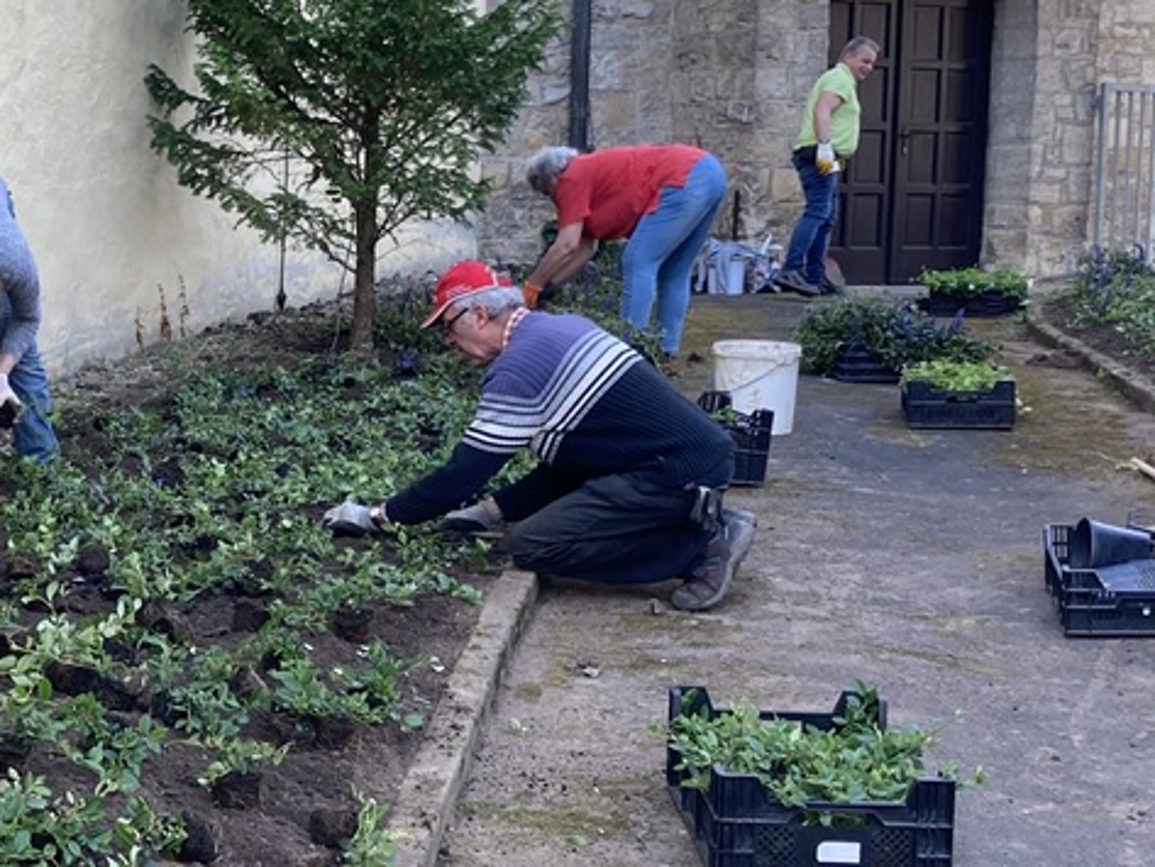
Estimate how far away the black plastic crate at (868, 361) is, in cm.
978.9
